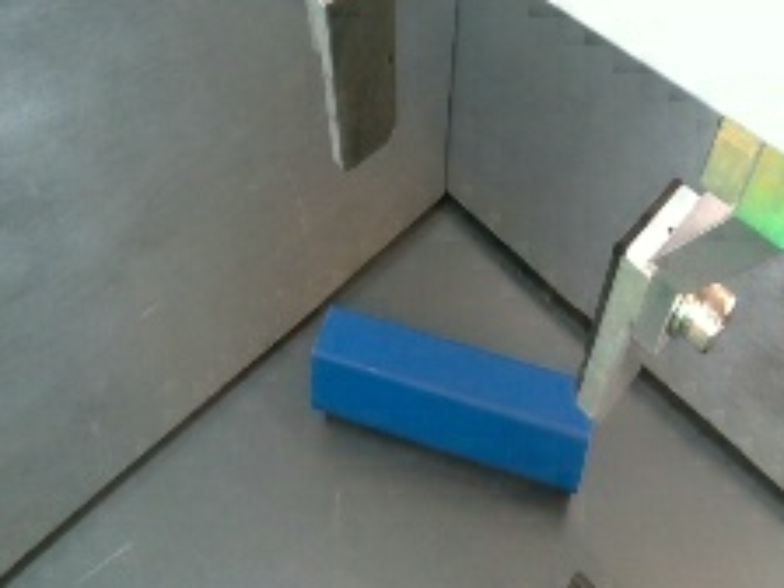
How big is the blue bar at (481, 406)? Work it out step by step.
Physical size ~ 14.9 cm
Edges: (311, 356), (590, 439)
Size in pixels = sqrt((590 - 311)**2 + (439 - 356)**2) = 291 px
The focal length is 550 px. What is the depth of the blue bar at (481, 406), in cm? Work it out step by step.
Depth = focal length * physical size / size in pixels = 550 * 14.9 / 291 = 28.2 cm
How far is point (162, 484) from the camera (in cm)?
30.9
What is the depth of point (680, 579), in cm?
28.6
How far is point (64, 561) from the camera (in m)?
0.288
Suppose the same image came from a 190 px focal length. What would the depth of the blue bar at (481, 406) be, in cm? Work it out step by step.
Depth = focal length * physical size / size in pixels = 190 * 14.9 / 291 = 9.7 cm
